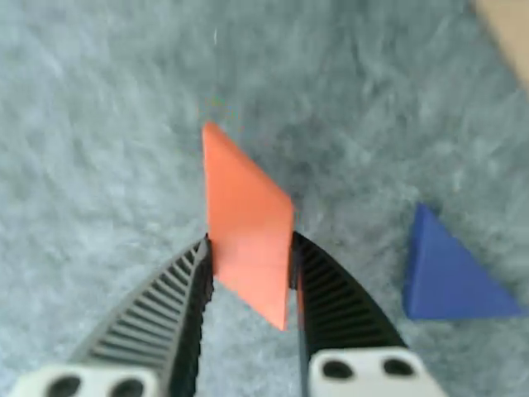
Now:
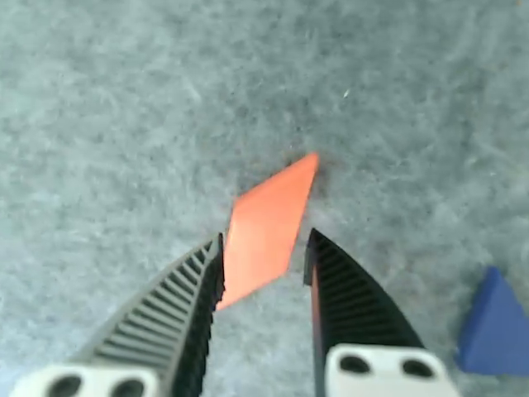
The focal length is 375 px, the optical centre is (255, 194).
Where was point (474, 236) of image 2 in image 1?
[395, 174]
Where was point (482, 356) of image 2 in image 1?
[427, 301]
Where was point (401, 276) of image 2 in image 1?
[323, 227]
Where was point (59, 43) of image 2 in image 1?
out of view
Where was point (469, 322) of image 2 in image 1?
[409, 267]
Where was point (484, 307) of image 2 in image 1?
[419, 248]
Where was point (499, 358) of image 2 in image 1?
[448, 302]
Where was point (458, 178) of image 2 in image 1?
[362, 111]
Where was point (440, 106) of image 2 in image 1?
[325, 33]
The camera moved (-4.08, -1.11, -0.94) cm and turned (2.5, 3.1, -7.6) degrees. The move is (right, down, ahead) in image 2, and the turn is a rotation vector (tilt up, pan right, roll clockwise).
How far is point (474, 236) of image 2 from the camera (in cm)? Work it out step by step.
Match in image 1: (395, 174)
Lens distortion: small
Without the rotation = (395, 174) rotated by (-2.5, -3.1, 7.6) degrees = (373, 208)
Shift in x = 373 - 474 = -101 px
Pixels from centre = 373 - 255 = 118 px
Depth = (focal length * move right - pixels from centre * move ahead) / shift = (375 * (-4.08) - 118 * (-0.94)) / (-101) = (-1530 - (-110.92)) / (-101) = -1419.08 / (-101) = 14.1 cm
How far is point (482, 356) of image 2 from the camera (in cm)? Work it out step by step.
Match in image 1: (427, 301)
Lens distortion: small
Without the rotation = (427, 301) rotated by (-2.5, -3.1, 7.6) degrees = (389, 337)
Shift in x = 389 - 482 = -93 px
Pixels from centre = 389 - 255 = 134 px
Depth = (focal length * move right - pixels from centre * move ahead) / shift = (375 * (-4.08) - 134 * (-0.94)) / (-93) = (-1530 - (-125.96)) / (-93) = -1404.04 / (-93) = 15.1 cm
